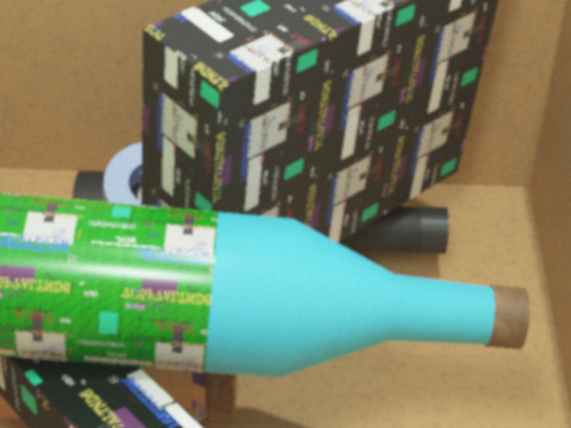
At what distance from the camera does the box located at (324, 81) appear? (Unit: mm) Return JSON.

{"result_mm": 631}

Depth-wise, the bottle located at (150, 287) or pixel (84, 109): which comes first? Return JSON.

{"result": "bottle located at (150, 287)"}

Give the depth of pixel (86, 338) relative to the camera. (Unit: mm) Return JSON.

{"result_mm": 565}

Pixel (86, 338) and the box located at (324, 81): distance? (Unit: mm) Return JSON.

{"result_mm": 176}

If I'm looking through this camera, how far away is pixel (378, 374)? (Unit: mm) Return JSON.

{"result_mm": 739}

From the camera, how far is pixel (136, 411)? (Unit: mm) Return JSON.

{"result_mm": 564}

